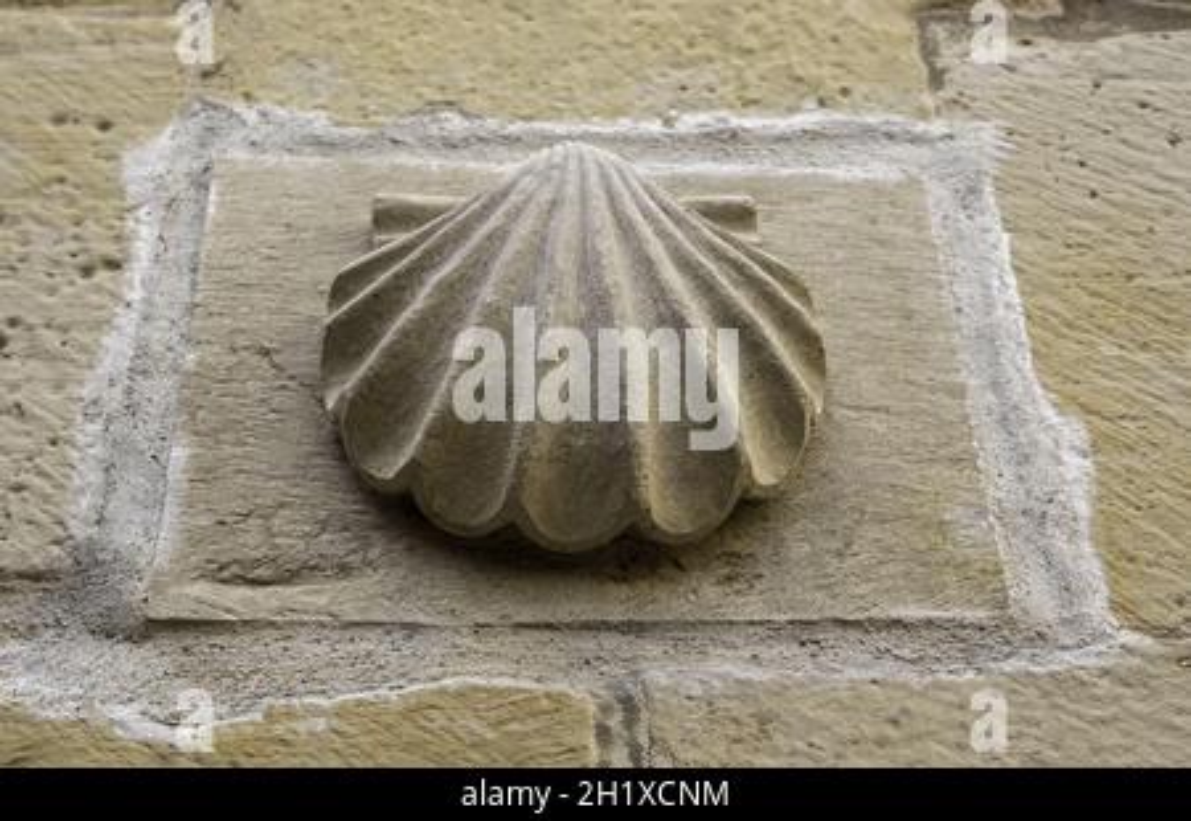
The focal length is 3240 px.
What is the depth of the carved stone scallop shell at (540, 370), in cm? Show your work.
Opposite edges: (322, 345), (825, 345)
True size ≈ 19.0 cm
Size in pixels = 825 − 322 = 503 px
Depth = focal length × true size / size in pixels = 3240 × 19.0 / 503 = 122.4 cm
